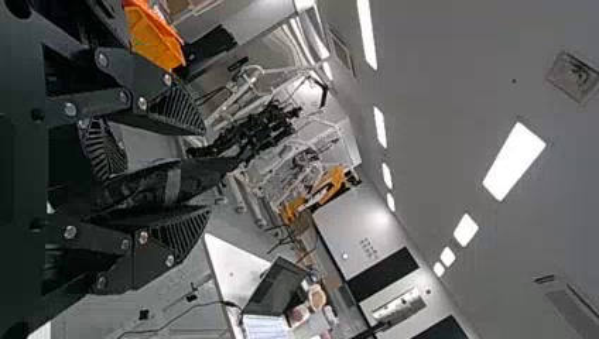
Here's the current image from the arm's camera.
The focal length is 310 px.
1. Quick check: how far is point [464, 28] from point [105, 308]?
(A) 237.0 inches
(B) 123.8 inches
(B)
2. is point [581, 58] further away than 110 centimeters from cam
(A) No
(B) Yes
(B)
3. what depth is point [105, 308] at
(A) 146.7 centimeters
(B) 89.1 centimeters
(A)
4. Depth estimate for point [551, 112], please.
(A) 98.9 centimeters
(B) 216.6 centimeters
(B)
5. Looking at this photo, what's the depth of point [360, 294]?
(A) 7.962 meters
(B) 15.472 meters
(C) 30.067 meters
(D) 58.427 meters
(A)
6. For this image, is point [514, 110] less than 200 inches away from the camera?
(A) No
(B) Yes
(B)
